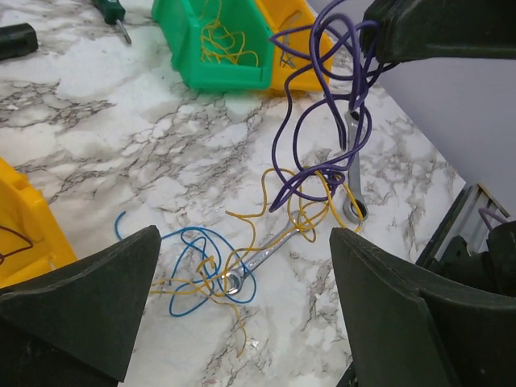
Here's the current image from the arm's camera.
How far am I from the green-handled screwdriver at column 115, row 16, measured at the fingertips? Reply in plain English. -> About 388 mm from the green-handled screwdriver at column 115, row 16.
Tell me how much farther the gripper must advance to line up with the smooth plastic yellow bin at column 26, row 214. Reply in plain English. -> 39 mm more.
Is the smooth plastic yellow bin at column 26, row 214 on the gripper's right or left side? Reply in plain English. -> Should be left.
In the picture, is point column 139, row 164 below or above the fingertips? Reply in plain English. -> In the picture, point column 139, row 164 is above the fingertips.
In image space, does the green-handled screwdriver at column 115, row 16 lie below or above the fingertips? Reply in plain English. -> The green-handled screwdriver at column 115, row 16 appears above the fingertips in the image.
